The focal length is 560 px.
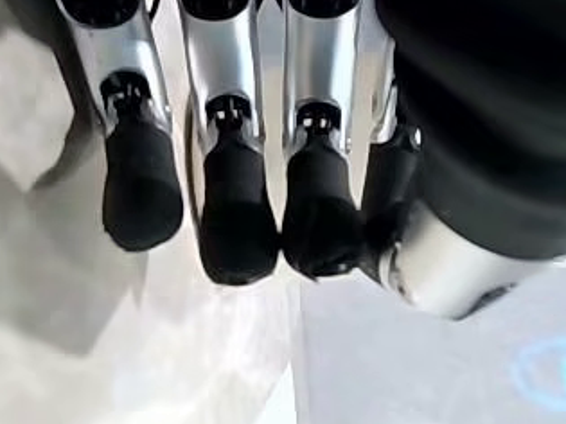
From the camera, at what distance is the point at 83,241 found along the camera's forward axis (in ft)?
0.386

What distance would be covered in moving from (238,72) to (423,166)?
0.208 ft

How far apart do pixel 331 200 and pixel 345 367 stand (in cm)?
38.0

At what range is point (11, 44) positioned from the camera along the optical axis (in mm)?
92

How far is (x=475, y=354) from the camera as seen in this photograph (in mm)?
476

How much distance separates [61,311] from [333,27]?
7.8cm

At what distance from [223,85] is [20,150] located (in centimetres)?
5.7

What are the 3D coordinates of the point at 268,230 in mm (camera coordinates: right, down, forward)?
(-3, 4, 131)

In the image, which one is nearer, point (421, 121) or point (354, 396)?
point (421, 121)

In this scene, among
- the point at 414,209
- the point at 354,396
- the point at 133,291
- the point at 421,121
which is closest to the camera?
the point at 421,121

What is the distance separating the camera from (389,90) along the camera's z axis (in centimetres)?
12.7

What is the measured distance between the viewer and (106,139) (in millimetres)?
124

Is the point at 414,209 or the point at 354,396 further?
the point at 354,396

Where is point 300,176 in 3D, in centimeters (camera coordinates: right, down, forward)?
(0.4, -0.9, 13.4)

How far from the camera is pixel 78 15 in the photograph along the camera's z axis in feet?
0.353

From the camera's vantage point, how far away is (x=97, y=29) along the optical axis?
112mm

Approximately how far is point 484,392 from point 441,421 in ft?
0.142

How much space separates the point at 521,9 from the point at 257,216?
86 mm

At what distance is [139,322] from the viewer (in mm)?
148

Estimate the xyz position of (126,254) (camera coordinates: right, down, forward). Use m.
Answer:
(-0.039, 0.010, 0.139)

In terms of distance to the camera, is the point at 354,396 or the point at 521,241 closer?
the point at 521,241

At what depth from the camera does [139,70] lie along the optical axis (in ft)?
0.404

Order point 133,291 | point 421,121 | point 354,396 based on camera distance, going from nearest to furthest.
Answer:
point 421,121
point 133,291
point 354,396
